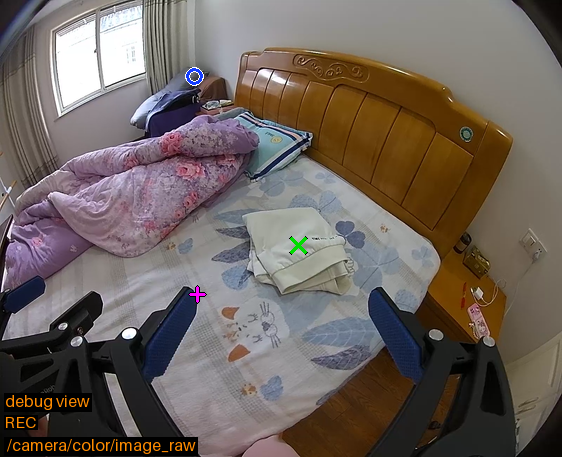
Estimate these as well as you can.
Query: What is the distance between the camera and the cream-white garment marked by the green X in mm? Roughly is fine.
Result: 675 mm
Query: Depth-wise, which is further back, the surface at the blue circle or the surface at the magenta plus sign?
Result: the surface at the blue circle
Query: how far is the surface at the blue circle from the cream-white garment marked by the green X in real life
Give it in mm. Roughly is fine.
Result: 2301 mm
